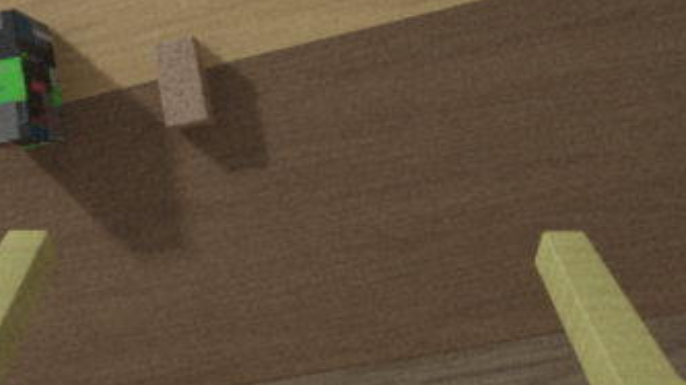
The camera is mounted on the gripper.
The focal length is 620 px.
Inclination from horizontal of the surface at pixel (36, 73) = 90°
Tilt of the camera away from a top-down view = 2°
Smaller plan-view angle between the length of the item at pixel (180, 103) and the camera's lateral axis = 80°
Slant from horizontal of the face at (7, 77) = 0°
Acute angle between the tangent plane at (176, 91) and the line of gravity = 90°
